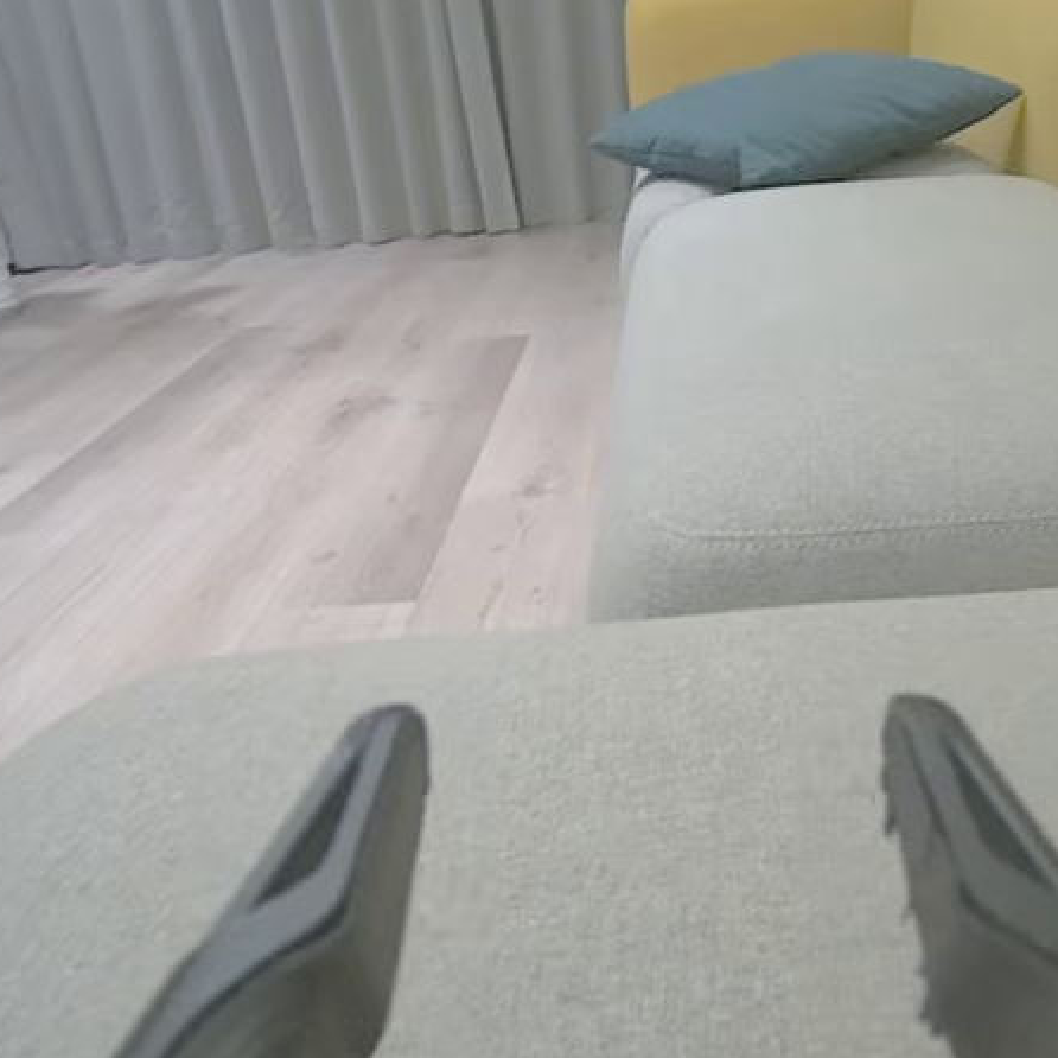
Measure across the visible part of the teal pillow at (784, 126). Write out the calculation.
Actual span ≈ 52.5 cm
Edge pixels: (639, 166), (983, 73)
Span in the image = sqrt((983 - 639)^2 + (166 - 73)^2) = 356 px
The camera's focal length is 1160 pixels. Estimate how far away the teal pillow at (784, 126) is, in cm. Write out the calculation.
Distance = focal length * actual span / span in the image = 1160 * 52.5 / 356 = 171.1 cm
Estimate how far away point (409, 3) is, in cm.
338.8
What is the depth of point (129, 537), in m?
1.62
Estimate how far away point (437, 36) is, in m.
3.43
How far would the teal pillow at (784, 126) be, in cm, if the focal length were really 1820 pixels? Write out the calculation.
Distance = focal length * actual span / span in the image = 1820 * 52.5 / 356 = 268.4 cm
